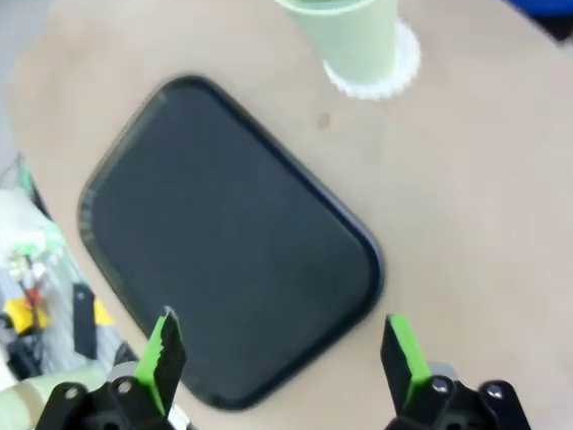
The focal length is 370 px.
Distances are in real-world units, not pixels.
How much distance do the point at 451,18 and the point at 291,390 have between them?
0.415 metres

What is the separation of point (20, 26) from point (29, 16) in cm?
11.9

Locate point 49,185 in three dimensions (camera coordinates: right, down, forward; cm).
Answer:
(-35.6, -4.7, 47.6)

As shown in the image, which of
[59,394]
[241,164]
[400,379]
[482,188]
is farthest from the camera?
[241,164]

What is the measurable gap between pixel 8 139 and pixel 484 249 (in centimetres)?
254.8

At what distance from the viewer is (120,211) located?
0.423 meters

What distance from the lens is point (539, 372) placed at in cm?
27.5

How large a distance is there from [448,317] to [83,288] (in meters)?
0.615

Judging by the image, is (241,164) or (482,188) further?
(241,164)

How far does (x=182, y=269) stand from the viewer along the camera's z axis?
0.392m

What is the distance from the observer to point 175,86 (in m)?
0.403

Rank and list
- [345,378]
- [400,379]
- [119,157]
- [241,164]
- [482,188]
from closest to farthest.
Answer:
[400,379], [482,188], [345,378], [241,164], [119,157]

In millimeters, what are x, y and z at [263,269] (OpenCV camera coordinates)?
(-22, 54, 361)

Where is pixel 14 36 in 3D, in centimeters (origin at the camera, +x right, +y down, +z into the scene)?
(-199.0, -134.6, 196.1)

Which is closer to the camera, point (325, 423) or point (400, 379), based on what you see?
point (400, 379)

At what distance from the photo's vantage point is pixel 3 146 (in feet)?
6.136

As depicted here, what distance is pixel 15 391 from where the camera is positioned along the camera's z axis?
0.434 metres

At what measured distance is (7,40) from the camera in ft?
6.544

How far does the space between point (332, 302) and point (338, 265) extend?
35mm

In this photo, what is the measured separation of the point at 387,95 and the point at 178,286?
296mm

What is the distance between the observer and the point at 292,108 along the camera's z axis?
360 mm

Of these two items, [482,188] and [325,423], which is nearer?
[482,188]

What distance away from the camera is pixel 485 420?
80 mm
